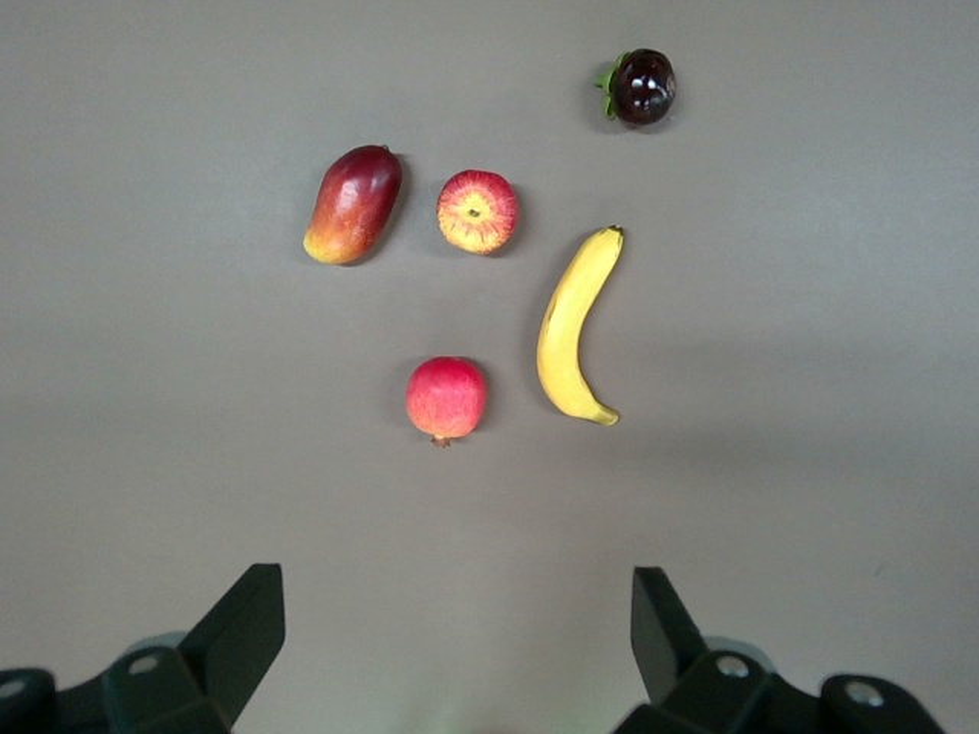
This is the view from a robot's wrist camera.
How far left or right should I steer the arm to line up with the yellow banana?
right: 87 millimetres
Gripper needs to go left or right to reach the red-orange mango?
left
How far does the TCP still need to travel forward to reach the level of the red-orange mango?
387 millimetres
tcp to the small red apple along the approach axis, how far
369 millimetres
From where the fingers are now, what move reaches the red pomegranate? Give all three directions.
left: 35 millimetres; up: 6 millimetres; forward: 382 millimetres
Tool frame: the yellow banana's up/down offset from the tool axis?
up: 73 millimetres
